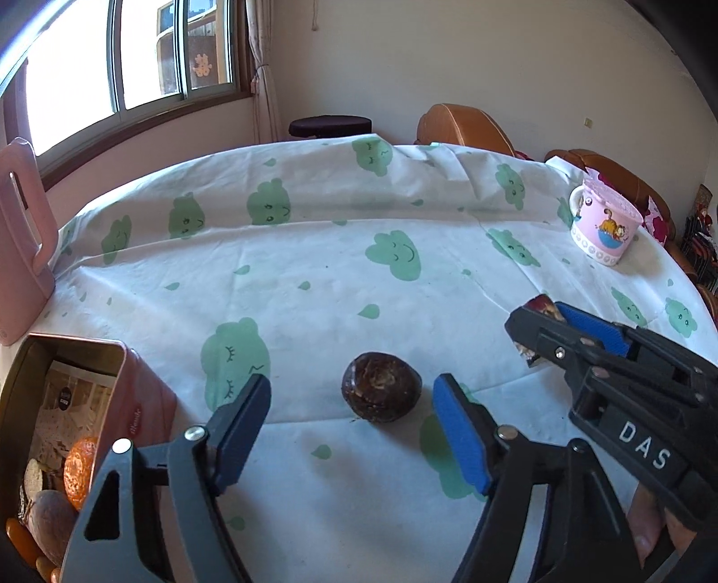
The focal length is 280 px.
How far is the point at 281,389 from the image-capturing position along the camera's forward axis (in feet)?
0.45

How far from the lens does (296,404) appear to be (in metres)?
0.13

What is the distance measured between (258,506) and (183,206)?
27.4 cm

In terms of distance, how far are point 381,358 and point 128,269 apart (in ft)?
0.83

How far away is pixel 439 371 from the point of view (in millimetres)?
147

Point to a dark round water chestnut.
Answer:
(382, 393)

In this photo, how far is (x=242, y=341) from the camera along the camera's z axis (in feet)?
0.51

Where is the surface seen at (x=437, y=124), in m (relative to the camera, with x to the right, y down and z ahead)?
(0.474, -1.000, 1.211)

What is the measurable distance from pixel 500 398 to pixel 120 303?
28.9cm

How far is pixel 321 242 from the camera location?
0.23 metres

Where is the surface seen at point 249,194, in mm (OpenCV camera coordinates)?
(-101, -111, 242)

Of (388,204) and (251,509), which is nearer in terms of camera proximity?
(251,509)

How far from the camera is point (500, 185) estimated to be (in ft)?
0.90

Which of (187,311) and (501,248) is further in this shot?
(501,248)

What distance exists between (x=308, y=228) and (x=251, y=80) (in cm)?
217.3

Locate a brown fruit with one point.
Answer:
[47,523]

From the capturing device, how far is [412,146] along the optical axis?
0.29m

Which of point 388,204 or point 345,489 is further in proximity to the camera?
point 388,204

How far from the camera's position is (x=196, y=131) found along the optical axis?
3.857ft

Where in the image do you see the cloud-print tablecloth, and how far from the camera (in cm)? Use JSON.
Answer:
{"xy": [337, 278], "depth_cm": 19.9}

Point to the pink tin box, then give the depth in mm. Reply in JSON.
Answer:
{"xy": [148, 404], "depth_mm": 102}
